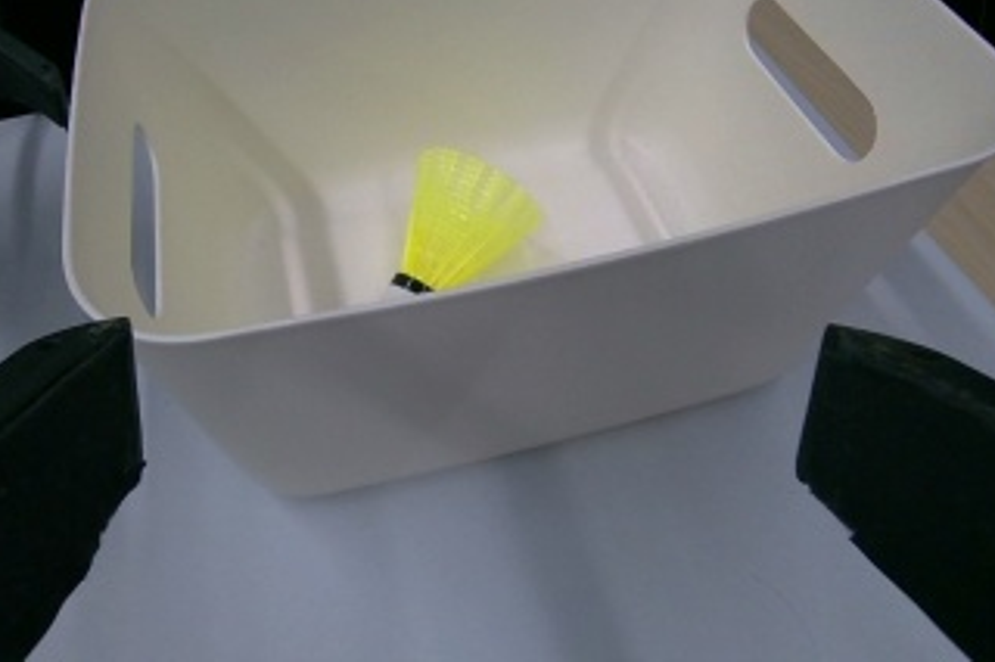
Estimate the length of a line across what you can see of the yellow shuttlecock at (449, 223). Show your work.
Actual size ~ 5.5 cm
Endpoints: (411, 215), (520, 240)
Size in pixels = sqrt((520 - 411)**2 + (240 - 215)**2) = 112 px
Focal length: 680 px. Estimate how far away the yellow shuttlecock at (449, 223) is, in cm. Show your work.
Distance = focal length * actual size / size in pixels = 680 * 5.5 / 112 = 33.4 cm
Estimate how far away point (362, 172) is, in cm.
36.1
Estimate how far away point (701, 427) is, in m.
0.286
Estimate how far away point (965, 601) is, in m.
0.064
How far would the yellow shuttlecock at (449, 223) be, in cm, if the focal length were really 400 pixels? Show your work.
Distance = focal length * actual size / size in pixels = 400 * 5.5 / 112 = 19.6 cm
